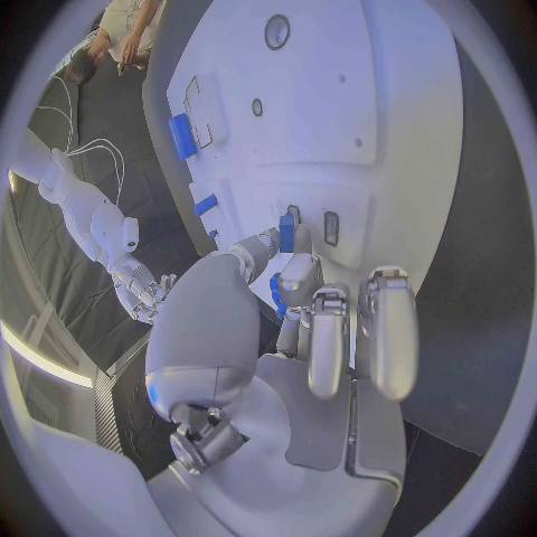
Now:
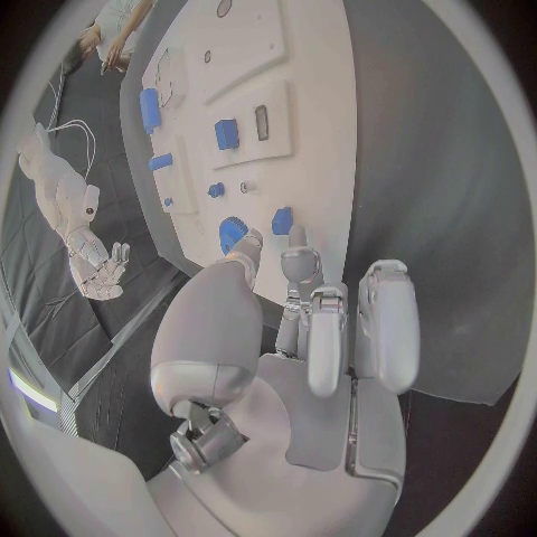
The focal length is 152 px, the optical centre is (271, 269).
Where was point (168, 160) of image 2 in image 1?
[212, 202]
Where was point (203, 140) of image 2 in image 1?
[255, 200]
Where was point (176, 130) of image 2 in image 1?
[218, 171]
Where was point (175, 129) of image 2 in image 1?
[216, 169]
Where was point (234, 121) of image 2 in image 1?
[298, 210]
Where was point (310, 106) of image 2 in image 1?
[389, 233]
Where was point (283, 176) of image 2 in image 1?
[346, 275]
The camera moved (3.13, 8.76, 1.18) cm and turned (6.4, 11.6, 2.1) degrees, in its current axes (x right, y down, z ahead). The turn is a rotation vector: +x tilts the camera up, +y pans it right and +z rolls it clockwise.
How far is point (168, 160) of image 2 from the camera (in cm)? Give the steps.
Match in image 1: (212, 202)
Lens distortion: too large to triangulate
Depth by eye: about 18.8 cm
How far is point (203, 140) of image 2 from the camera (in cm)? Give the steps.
Match in image 1: (255, 200)
Lens distortion: too large to triangulate
Depth by eye: about 15.7 cm
